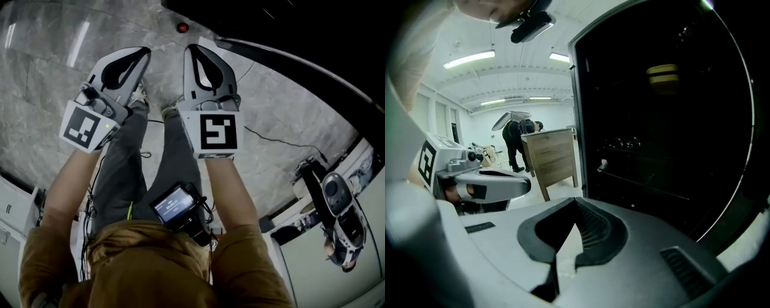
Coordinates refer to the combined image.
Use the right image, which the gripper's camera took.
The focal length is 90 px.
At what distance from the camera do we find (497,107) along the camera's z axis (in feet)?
13.703

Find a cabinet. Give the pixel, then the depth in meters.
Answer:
[550,156], 0.877 meters

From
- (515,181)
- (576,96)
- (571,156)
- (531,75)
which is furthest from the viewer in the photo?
(531,75)

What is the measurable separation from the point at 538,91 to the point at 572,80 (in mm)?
5204

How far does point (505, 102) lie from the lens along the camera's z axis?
417.1 cm

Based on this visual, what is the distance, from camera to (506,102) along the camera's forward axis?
4221mm

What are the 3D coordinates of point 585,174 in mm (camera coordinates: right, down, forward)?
(29, 82, 313)

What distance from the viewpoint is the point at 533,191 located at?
1125 millimetres

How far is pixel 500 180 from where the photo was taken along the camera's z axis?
0.089 metres

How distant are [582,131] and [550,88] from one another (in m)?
5.355

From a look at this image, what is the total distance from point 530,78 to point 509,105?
2.722m

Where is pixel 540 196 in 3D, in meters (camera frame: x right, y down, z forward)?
(-0.451, 0.559, 1.025)

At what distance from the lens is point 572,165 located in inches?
42.06

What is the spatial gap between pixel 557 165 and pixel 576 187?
440 mm

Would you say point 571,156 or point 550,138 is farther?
point 571,156

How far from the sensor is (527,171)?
183.4cm

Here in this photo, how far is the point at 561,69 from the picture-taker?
2723 millimetres

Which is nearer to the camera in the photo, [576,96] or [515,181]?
[515,181]
